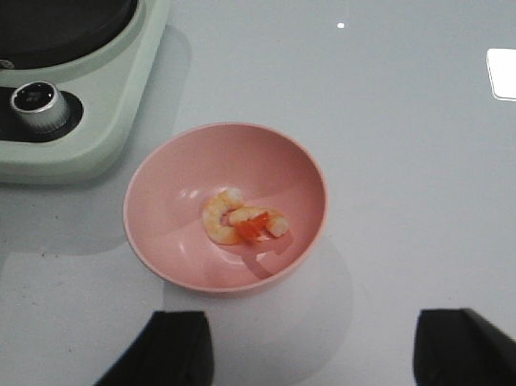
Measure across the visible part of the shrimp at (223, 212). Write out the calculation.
Actual size ≈ 4.1 cm
Edges: (223, 191), (223, 244)
Size in pixels = 244 − 191 = 53 px
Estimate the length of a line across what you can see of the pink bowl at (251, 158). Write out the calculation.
Actual size ≈ 13.2 cm
Edges: (123, 208), (326, 208)
Size in pixels = 326 − 123 = 203 px
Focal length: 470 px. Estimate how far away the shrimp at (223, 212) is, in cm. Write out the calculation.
Distance from the camera = focal length × actual size ÷ size in pixels = 470 × 4.1 ÷ 53 = 36.4 cm
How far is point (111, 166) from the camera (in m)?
0.396
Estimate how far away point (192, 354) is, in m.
0.091
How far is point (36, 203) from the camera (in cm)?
37.6
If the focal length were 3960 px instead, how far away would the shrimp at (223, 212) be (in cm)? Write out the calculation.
Distance from the camera = focal length × actual size ÷ size in pixels = 3960 × 4.1 ÷ 53 = 306.3 cm
